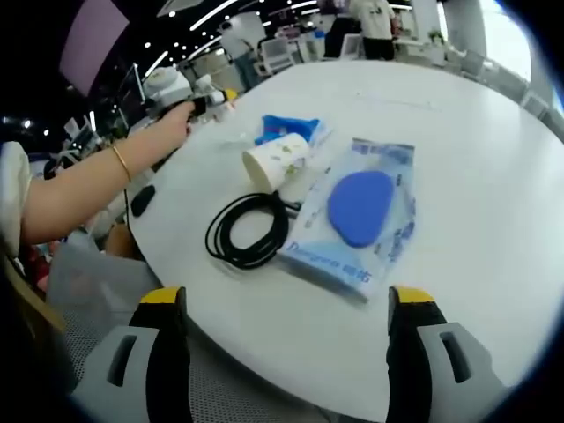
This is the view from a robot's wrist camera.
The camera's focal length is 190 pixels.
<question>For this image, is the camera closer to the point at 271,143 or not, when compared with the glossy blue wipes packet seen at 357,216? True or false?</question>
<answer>False</answer>
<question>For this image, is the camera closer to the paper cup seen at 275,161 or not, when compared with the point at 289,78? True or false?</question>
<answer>True</answer>
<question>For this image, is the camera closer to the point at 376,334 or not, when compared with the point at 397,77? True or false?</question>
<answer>True</answer>
